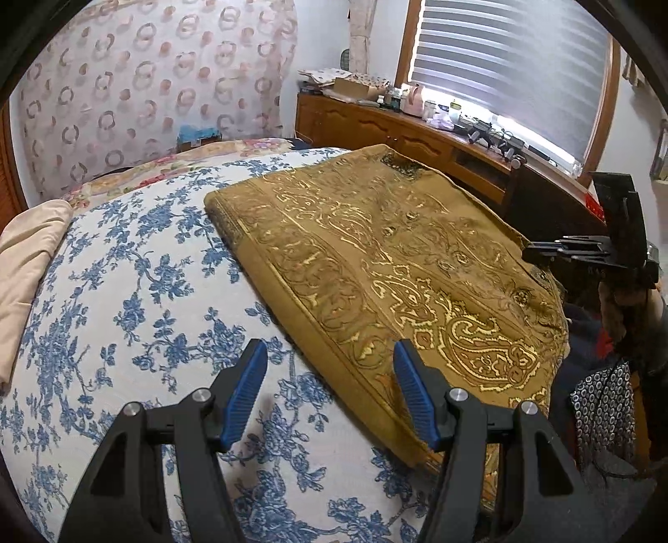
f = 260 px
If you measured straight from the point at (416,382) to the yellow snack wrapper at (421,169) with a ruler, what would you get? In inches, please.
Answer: not in view
Is the point at (191,211) farther from the camera than the point at (332,144), or is it the other way around?
Answer: the point at (332,144)
Could you estimate how far the point at (463,208) is from the camera? In inches, please.
Answer: 10.9 in
